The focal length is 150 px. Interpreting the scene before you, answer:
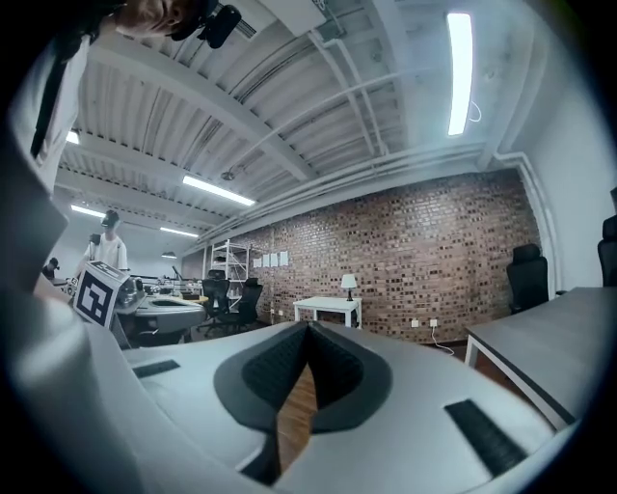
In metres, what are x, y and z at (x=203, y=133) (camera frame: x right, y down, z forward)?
(-1.355, -1.499, 1.391)

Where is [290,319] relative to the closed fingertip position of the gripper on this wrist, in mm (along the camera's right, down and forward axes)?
(-298, 1302, 2460)

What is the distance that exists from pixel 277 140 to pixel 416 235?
2201 mm

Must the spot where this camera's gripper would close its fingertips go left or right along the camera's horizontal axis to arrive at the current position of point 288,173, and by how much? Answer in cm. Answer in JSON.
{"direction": "left", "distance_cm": 31.3}

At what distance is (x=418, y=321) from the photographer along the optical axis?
1.50 m

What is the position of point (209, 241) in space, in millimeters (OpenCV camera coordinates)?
(-3683, -222, 4945)

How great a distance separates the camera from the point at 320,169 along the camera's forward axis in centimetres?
233.3

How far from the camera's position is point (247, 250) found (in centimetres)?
347.2

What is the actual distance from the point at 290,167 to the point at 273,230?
1.56m

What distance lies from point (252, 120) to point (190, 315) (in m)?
1.91

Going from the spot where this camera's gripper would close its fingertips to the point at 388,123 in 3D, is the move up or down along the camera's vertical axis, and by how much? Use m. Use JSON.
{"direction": "up", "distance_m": 1.614}

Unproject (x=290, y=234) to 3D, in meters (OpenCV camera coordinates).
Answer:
(-0.323, -0.249, 2.861)

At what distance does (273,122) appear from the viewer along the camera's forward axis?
1.43 metres

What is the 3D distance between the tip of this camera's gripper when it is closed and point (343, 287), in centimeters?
185.1

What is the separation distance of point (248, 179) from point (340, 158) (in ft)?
5.58

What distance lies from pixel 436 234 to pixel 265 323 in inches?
135.37

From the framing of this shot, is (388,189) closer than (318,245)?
Yes

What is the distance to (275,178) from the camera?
99.05 inches

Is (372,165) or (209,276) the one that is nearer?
(372,165)

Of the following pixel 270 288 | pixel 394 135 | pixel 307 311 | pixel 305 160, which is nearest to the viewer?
pixel 394 135

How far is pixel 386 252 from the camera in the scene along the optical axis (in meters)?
1.89

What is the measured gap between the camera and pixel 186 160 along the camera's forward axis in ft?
5.74

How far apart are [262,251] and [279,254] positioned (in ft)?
1.72

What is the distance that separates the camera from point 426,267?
1564mm

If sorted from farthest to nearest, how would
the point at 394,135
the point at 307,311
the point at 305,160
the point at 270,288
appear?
the point at 270,288 → the point at 307,311 → the point at 305,160 → the point at 394,135

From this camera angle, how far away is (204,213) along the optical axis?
140.07 inches

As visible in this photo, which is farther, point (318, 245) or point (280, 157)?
point (318, 245)
